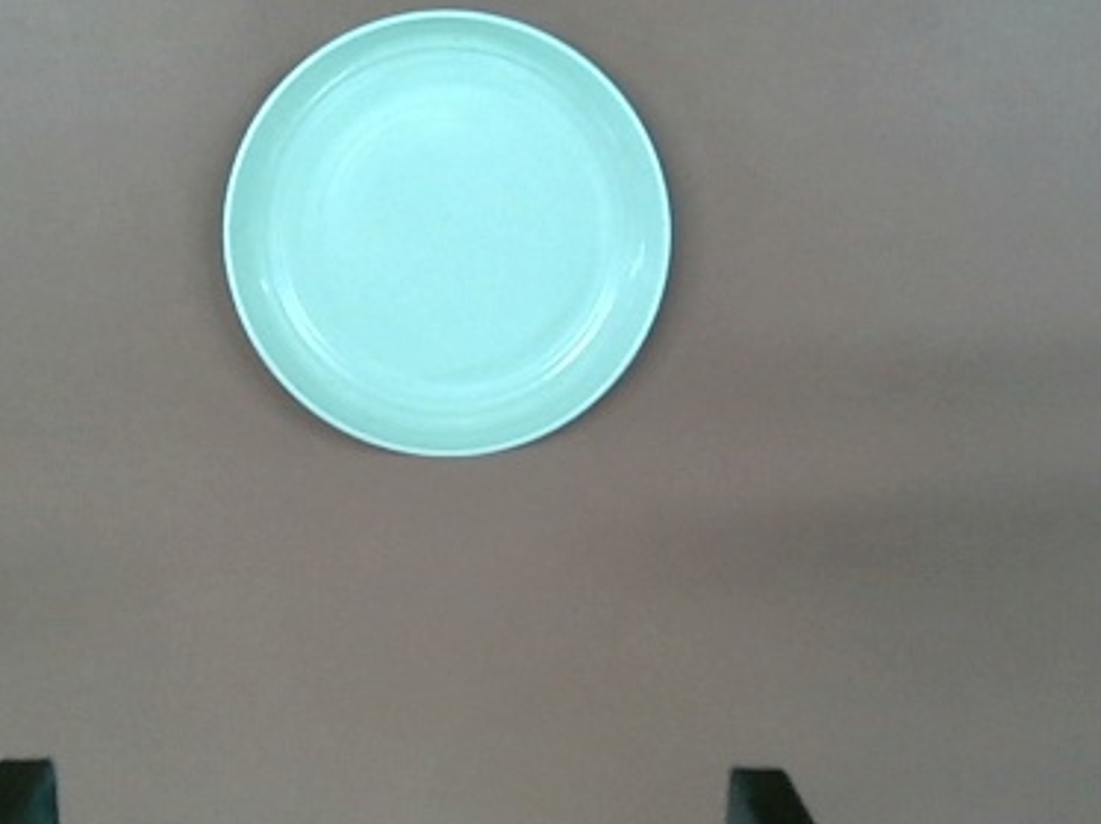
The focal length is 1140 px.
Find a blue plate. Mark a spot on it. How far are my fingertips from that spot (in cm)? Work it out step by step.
Where the fingertips would meet: pixel (403, 793), depth ~ 16.4 cm
Blue plate: pixel (448, 228), depth ~ 52.7 cm
Forward = object depth - fingertip depth = 52.7 - 16.4 = 36.3 cm
Right of the fingertips ~ -0.3 cm
Down from the fingertips ~ -12.9 cm
Straight-line distance = sqrt(forward**2 + right**2 + down**2) = sqrt(36.3**2 + (-0.3)**2 + (-12.9)**2) = 38.5 cm
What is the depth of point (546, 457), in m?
0.552
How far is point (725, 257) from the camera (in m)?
0.533
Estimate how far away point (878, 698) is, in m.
0.577
